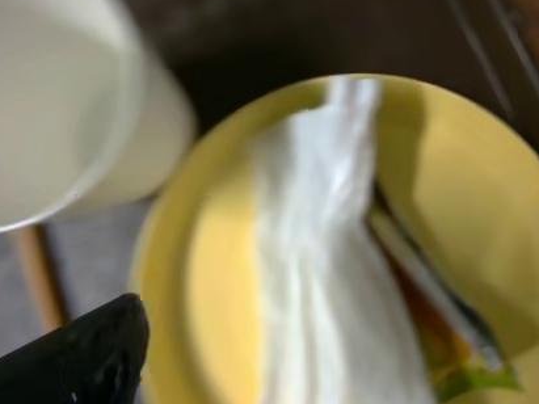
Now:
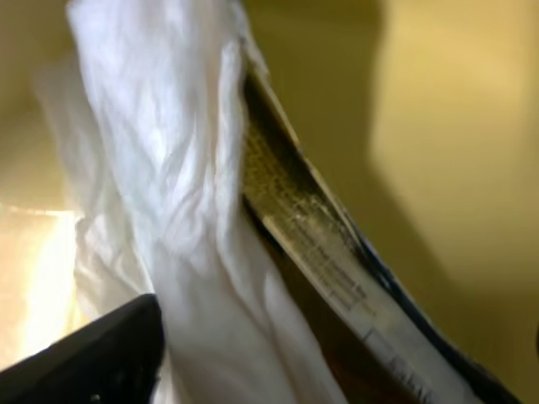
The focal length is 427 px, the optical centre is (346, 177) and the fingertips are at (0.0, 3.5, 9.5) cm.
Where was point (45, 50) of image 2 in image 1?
[255, 129]
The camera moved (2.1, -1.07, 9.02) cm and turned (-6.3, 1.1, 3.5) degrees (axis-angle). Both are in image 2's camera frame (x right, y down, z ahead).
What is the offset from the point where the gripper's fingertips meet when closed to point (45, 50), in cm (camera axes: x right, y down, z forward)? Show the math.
Match in image 1: (255, 129)
Lens distortion: small
Without the rotation = (255, 129) rotated by (6.3, -1.1, -3.5) degrees = (240, 86)
Shift in x = 240 - 45 = 195 px
Pixels from centre = 240 - 346 = -106 px
Depth = (focal length × move right - pixels from centre × move ahead) / shift = (427 × 2.1 - (-106) × 9.02) / 195 = (896.7 - (-956.12)) / 195 = 1852.82 / 195 = 9.5 cm
Right of the camera = (x - centre x) × depth / focal length = (45 - 346) × 9.5 / 427 = -6.7 cm
Down from the camera = (y - centre y) × depth / focal length = (50 - 177) × 9.5 / 427 = -2.8 cm
Offset = (right, down, depth) - fingertips = (-6.7, -2.8, 9.5) - (0.0, 3.5, 9.5) = (-6.7, -6.3, 0.0) cm
Would closing now pinch that exact spot? no
